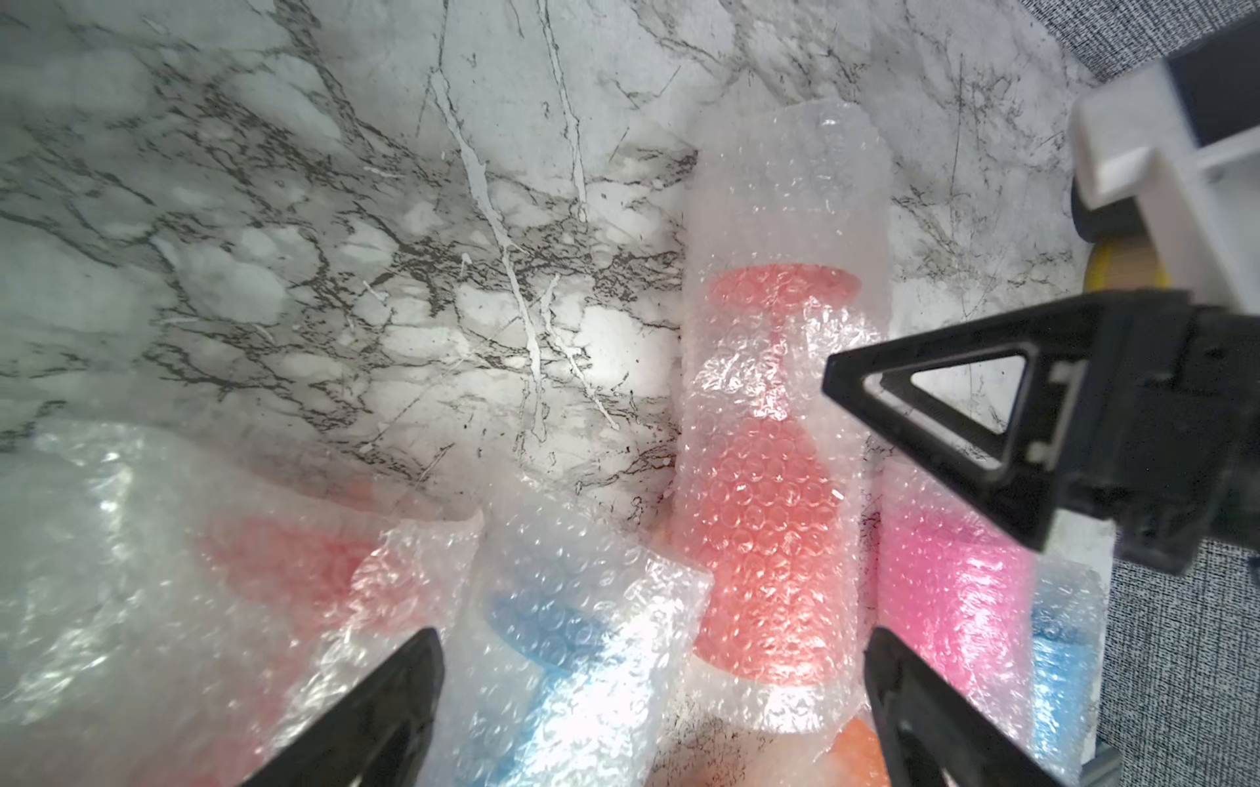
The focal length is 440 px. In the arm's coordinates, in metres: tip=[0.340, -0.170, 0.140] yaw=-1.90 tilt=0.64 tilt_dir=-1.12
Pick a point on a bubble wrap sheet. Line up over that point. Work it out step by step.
Bubble wrap sheet: at (207, 597)
Spot straight below the gripper: (553, 546)
Gap right in the image ~ -0.090 m
Gap up in the image ~ 0.004 m
Image right, in the arm's axes = (cos(yaw), sin(yaw)) = (cos(-1.90), sin(-1.90)) = (-0.323, -0.946)
Image up, in the arm's axes = (-sin(yaw), cos(yaw)) = (0.946, -0.323)
Move = gap right * image right + gap up * image up = -0.090 * (-0.323, -0.946) + 0.004 * (0.946, -0.323) = (0.033, 0.084) m
Goal = tip + move = (0.340, -0.170) + (0.033, 0.084) = (0.373, -0.086) m
Distance to move = sqrt(0.033**2 + 0.084**2) = 0.090 m
Already lined up (within 0.02 m)? 0.090 >= 0.02, so no
